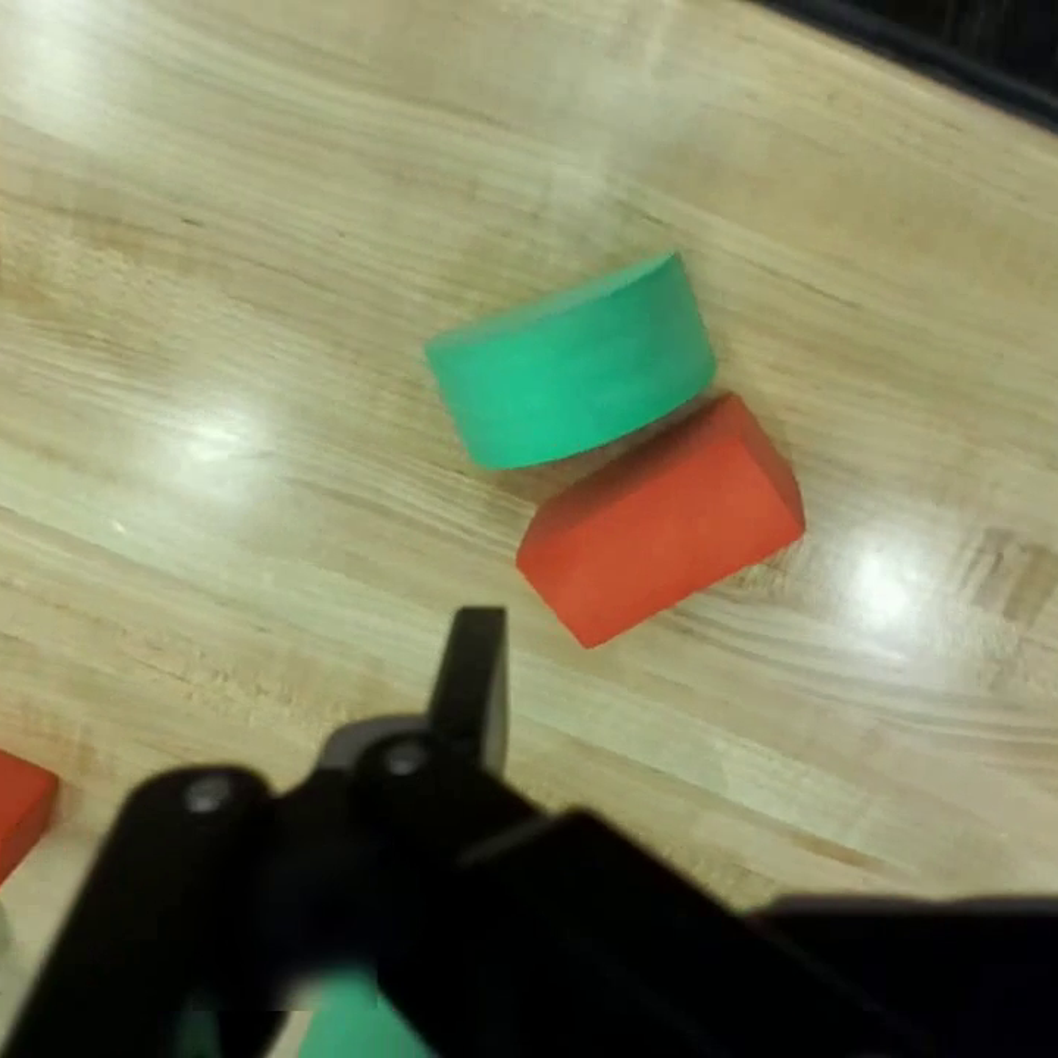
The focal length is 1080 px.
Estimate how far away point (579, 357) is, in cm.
28.5
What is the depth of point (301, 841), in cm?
10.8
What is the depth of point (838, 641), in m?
0.36
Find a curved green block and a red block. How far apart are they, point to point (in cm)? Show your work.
Curved green block: at (582, 368), depth ≈ 28.5 cm
Red block: at (670, 531), depth ≈ 30.5 cm
Gap across the image ≈ 5.0 cm
Depth gap = 30.5 − 28.5 = 2.0 cm
Total distance = √(gap across the image² + depth gap²) = √(5.0² + 2.0²) = 5.4 cm
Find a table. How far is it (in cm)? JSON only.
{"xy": [282, 587], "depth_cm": 37.0}
